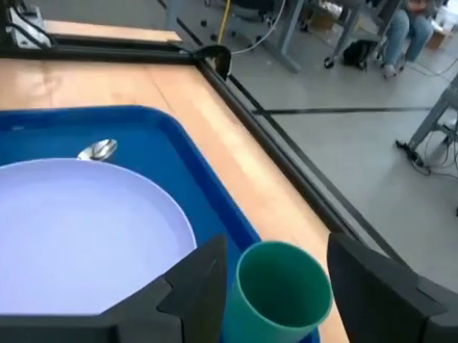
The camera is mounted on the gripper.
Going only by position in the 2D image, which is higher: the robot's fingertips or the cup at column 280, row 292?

the robot's fingertips

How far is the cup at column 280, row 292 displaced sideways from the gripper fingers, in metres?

right 0.022 metres

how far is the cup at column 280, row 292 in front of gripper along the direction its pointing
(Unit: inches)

6.2 inches

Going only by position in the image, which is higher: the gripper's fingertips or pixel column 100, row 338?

the gripper's fingertips

